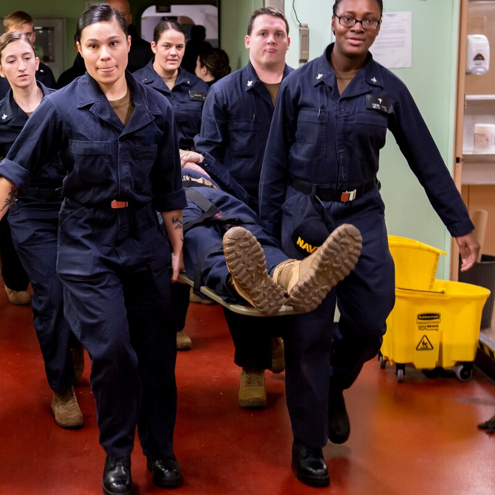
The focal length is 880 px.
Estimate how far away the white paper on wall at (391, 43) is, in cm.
493.8
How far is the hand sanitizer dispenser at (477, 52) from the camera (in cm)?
552.0
